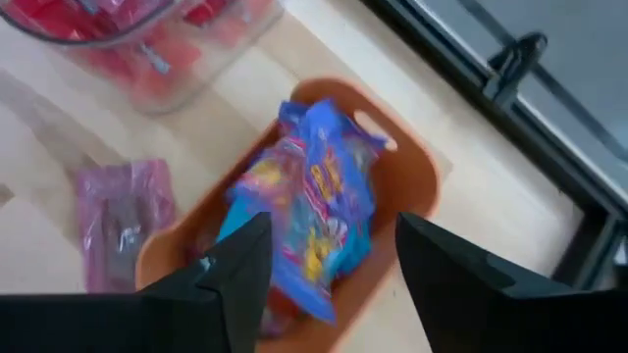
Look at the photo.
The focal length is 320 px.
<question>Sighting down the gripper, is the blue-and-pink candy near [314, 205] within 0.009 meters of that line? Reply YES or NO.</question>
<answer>NO.</answer>
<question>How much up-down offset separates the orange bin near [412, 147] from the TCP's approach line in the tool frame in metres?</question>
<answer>0.005 up</answer>
